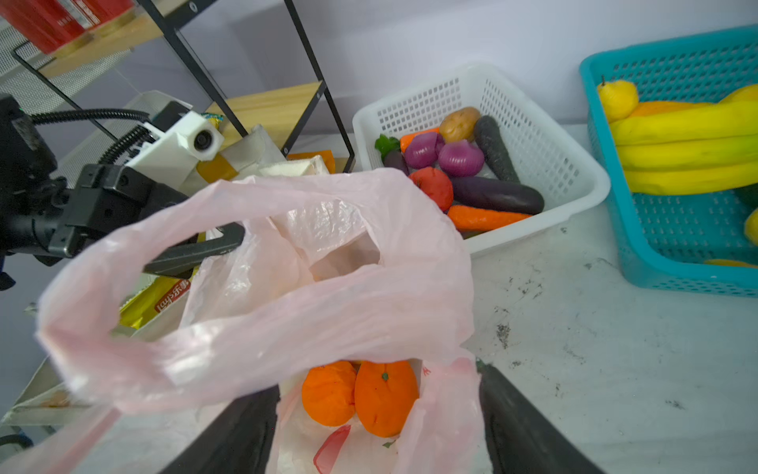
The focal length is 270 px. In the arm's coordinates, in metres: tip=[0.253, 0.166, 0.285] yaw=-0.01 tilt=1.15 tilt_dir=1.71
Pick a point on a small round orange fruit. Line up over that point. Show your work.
Small round orange fruit: pixel (322, 405)
Where the gripper would land: (445, 429)
Offset right in the picture ≈ -0.117 m
Offset up in the picture ≈ 0.018 m
Picture right, in the arm's axes = (cos(yaw), sin(yaw)) = (cos(-0.01), sin(-0.01)) = (1.000, -0.010)
Picture up, in the arm's axes = (-sin(yaw), cos(yaw)) = (0.010, 1.000)
Move = offset right × picture right + offset up × picture up = -0.117 × (1.000, -0.010) + 0.018 × (0.010, 1.000) = (-0.117, 0.019) m
New position = tip + move = (0.253, 0.166) + (-0.117, 0.019) = (0.136, 0.185) m
Distance to move = √((-0.117)² + 0.019²) = 0.119 m
Lined up already (within 0.02 m)? 0.119 ≥ 0.02, so no
